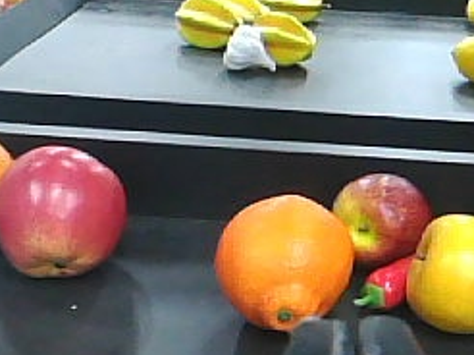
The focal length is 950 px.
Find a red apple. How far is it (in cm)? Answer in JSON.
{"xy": [60, 201], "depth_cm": 68.6}
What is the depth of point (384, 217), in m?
0.729
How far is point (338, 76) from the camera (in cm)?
124.1
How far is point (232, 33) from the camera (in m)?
1.311
